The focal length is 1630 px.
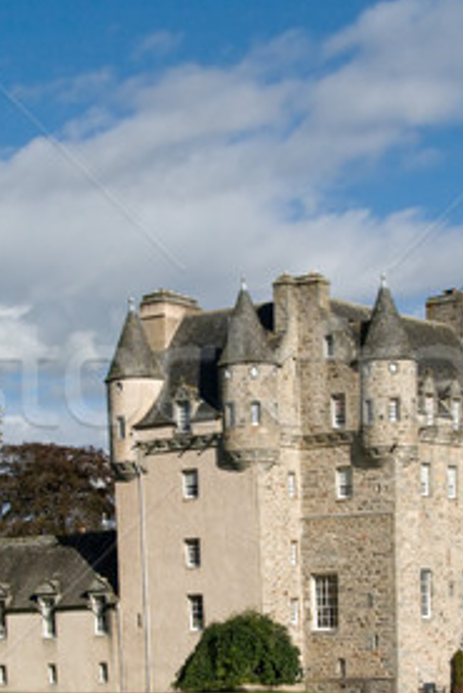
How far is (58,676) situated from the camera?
64.6m

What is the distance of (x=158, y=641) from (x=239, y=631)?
4674 mm

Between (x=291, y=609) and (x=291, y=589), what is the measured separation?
73 centimetres

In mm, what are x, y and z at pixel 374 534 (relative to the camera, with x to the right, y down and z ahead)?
(5184, 6826, 59093)

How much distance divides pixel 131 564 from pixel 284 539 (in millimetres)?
6432

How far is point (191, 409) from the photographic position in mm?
61082

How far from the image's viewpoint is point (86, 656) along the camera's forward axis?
63.8 metres

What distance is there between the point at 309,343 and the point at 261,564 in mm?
8658

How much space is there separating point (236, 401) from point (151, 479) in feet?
17.4

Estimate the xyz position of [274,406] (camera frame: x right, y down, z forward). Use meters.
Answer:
(1.54, 2.18, 59.08)

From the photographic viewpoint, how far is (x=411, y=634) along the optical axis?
193 feet

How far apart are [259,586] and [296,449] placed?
5.60 m

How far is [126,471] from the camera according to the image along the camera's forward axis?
2463 inches

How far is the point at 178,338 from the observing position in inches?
2547

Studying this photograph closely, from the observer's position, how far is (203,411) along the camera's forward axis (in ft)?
199

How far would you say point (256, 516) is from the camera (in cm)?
5884

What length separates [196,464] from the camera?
60.6 m

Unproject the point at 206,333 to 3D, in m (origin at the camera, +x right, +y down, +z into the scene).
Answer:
(-0.97, -0.48, 63.93)
